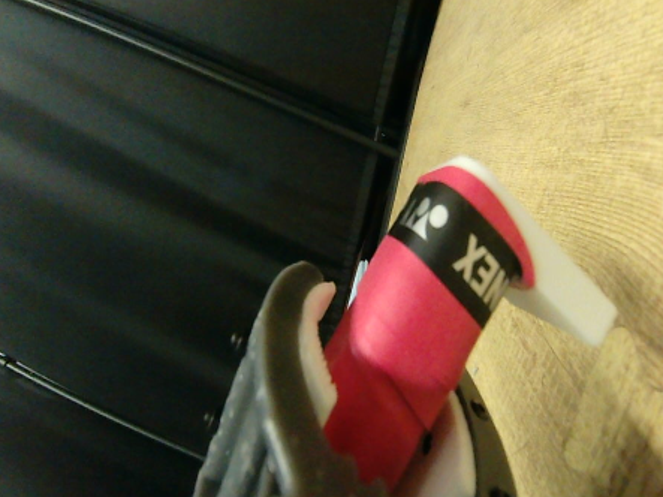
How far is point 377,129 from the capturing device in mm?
549

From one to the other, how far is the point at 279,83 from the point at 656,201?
20.49 inches

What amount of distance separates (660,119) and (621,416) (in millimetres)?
61

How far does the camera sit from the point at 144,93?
22.30 inches

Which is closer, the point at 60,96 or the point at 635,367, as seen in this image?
the point at 635,367

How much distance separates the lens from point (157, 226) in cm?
59.0

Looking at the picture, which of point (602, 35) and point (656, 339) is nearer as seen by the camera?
point (656, 339)

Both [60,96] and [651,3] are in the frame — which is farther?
[60,96]

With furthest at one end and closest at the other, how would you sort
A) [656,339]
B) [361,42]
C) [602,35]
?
[361,42], [602,35], [656,339]

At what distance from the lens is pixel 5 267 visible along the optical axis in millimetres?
602

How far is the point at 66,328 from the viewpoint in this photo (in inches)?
23.88

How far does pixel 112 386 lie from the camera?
2.009 feet

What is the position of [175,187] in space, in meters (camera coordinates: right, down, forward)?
(-0.205, -0.079, 0.582)

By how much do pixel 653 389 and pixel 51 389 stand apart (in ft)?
2.298

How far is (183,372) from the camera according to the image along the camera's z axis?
61.0cm

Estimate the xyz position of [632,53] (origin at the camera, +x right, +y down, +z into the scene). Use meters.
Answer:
(0.075, -0.048, 0.104)

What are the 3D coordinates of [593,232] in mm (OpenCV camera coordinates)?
(63, -4, 104)

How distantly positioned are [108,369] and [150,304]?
104 mm

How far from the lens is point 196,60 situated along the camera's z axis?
551mm

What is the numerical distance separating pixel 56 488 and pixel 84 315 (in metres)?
0.222

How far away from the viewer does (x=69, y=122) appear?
1.902 feet

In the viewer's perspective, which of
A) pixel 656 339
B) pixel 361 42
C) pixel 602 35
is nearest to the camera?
pixel 656 339

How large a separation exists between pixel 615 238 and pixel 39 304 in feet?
2.252
